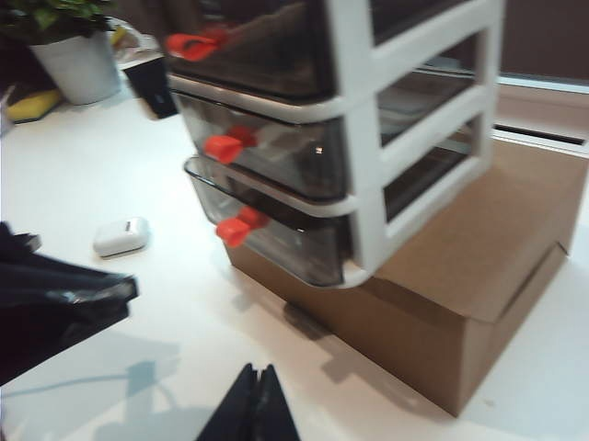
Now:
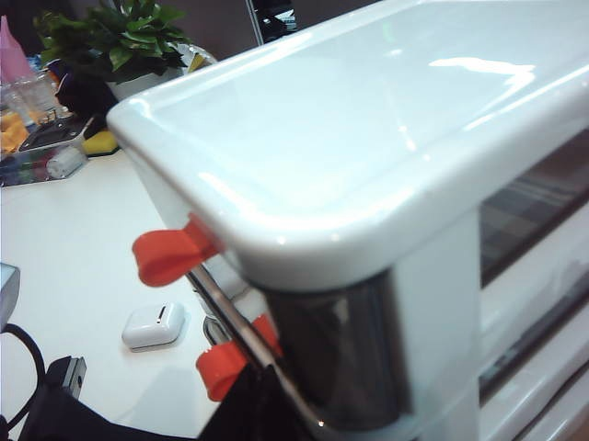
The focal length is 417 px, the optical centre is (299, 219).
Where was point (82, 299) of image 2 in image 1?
[41, 232]
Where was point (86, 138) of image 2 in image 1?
[10, 104]
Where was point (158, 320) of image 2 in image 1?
[126, 231]
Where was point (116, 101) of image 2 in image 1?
[40, 67]
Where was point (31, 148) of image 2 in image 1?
out of view
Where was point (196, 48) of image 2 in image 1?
[117, 20]
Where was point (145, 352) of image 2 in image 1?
[115, 258]
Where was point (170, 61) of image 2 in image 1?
[98, 23]
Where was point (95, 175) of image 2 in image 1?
[25, 138]
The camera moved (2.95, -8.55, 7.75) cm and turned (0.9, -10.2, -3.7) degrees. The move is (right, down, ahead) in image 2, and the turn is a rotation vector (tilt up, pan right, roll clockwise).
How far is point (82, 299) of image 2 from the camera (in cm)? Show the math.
In image 1: (41, 232)
Lens distortion: small
Without the rotation = (41, 232) rotated by (-0.9, 10.2, 3.7) degrees = (134, 224)
Shift in y = 224 - 299 = -75 px
Pixels from centre = 224 - 219 = 5 px
Depth = (focal length × move down - pixels from centre × move ahead) / shift = (417 × (-8.55) - 5 × 7.75) / (-75) = (-3565.35 - 38.75) / (-75) = -3604.1 / (-75) = 48.1 cm
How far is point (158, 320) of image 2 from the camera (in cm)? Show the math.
In image 1: (126, 231)
Lens distortion: small
Without the rotation = (126, 231) rotated by (-0.9, 10.2, 3.7) degrees = (207, 228)
Shift in y = 228 - 320 = -92 px
Pixels from centre = 228 - 219 = 9 px
Depth = (focal length × move down - pixels from centre × move ahead) / shift = (417 × (-8.55) - 9 × 7.75) / (-92) = (-3565.35 - 69.75) / (-92) = -3635.1 / (-92) = 39.5 cm
